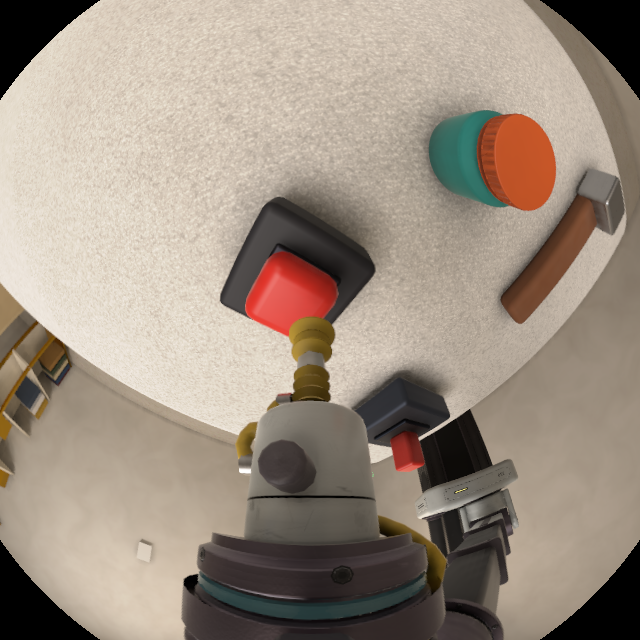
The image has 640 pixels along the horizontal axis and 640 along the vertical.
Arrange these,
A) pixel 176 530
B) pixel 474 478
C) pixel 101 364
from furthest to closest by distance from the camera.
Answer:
1. pixel 176 530
2. pixel 474 478
3. pixel 101 364

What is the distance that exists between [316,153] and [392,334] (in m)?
0.23

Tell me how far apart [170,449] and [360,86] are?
109.00 inches

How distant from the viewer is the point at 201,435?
84.40 inches

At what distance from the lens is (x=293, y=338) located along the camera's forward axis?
0.12 meters

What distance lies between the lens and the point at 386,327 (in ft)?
0.93

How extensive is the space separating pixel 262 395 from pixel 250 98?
39.2cm

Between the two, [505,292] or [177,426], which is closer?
[505,292]

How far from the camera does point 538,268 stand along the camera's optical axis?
202 mm

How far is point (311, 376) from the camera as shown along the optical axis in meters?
0.09

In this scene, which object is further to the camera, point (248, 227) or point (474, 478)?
point (474, 478)

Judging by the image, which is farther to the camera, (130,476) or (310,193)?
(130,476)

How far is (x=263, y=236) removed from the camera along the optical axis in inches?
6.09

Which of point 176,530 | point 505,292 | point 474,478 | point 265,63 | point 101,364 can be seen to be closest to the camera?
point 265,63

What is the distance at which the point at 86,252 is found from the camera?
197 mm

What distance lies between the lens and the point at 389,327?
28.2cm

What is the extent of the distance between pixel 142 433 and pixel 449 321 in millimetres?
2726

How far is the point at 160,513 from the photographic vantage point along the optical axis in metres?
1.26

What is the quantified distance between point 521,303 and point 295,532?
1.084 ft

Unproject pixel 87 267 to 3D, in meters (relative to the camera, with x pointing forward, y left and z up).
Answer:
(0.210, 0.333, 0.075)

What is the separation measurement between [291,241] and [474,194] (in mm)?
148

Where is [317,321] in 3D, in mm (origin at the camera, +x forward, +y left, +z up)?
(117, 1, -1)

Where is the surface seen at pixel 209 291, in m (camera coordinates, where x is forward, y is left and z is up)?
(0.246, 0.127, 0.033)
